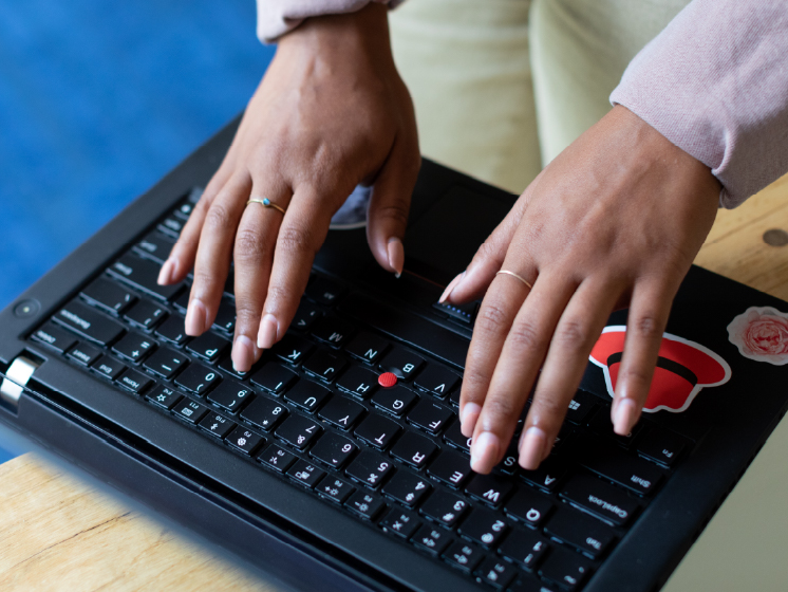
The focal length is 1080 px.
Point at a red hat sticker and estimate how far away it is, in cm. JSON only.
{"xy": [669, 369], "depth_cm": 39.1}
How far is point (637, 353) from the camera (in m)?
0.367
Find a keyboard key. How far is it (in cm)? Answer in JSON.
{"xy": [601, 499], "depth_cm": 34.9}
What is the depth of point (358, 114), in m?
0.470
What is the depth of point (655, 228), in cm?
37.9
